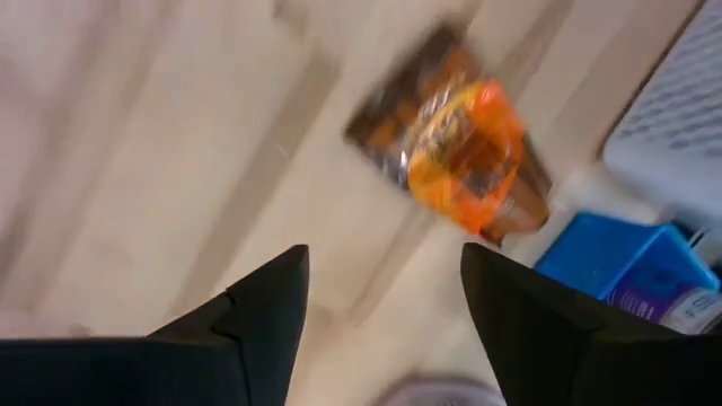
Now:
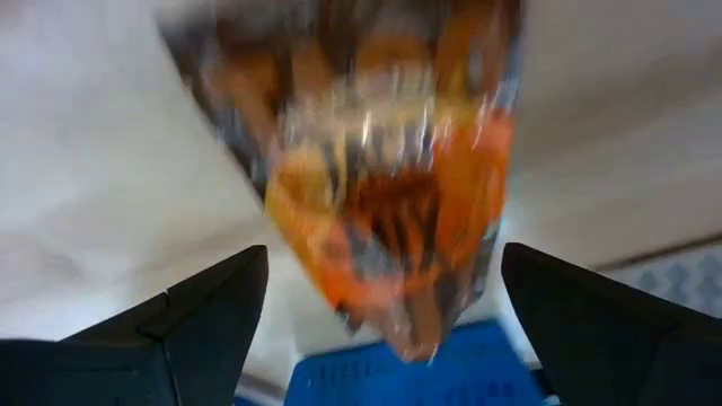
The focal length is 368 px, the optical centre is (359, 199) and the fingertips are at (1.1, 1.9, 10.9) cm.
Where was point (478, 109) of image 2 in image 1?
[479, 85]
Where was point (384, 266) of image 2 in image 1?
[493, 183]
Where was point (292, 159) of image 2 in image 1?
[413, 160]
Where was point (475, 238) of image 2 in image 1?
[518, 143]
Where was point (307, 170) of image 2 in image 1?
[421, 161]
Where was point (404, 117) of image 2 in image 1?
[450, 109]
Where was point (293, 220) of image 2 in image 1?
[430, 195]
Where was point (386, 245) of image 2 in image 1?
[482, 170]
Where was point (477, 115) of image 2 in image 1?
[482, 86]
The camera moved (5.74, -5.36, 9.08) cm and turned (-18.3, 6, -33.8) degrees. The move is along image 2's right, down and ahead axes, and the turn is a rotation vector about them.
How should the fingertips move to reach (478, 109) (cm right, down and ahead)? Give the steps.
Match in image 1: (479, 85)
Lens distortion: small
Corrected for the turn = (479, 85) rotated by (18.3, -6, 33.8) degrees = (533, 42)
Disparity in y = 42 − 109 = -67 px
Pixels from centre = 42 − 199 = -157 px
Depth = (focal length × move down − pixels from centre × move ahead) / disparity = (368 × (-5.36) − (-157) × 9.08) / (-67) = (-1972.48 − (-1425.56)) / (-67) = -546.92 / (-67) = 8.2 cm
Right of the camera = (x − centre x) × depth / focal length = (478 − 359) × 8.2 / 368 = 2.7 cm
Down from the camera = (y − centre y) × depth / focal length = (109 − 199) × 8.2 / 368 = -2.0 cm
Offset = (right, down, depth) − fingertips = (2.7, -2.0, 8.2) − (1.1, 1.9, 10.9) = (1.6, -3.9, -2.7) cm
Between the fingers? no
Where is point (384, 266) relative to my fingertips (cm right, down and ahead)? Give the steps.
Match in image 1: (493, 183)
Lens distortion: small
Corrected for the turn = (493, 183) rotated by (18.3, -6, 33.8) degrees = (476, 138)
Disparity in y = 138 − 266 = -128 px
Pixels from centre = 138 − 199 = -61 px
Depth = (focal length × move down − pixels from centre × move ahead) / disparity = (368 × (-5.36) − (-61) × 9.08) / (-128) = (-1972.48 − (-553.88)) / (-128) = -1418.6 / (-128) = 11.1 cm
Right of the camera = (x − centre x) × depth / focal length = (384 − 359) × 11.1 / 368 = 0.8 cm
Down from the camera = (y − centre y) × depth / focal length = (266 − 199) × 11.1 / 368 = 2.0 cm
Offset = (right, down, depth) − fingertips = (0.8, 2.0, 11.1) − (1.1, 1.9, 10.9) = (-0.3, 0.1, 0.2) cm
Between the fingers? yes
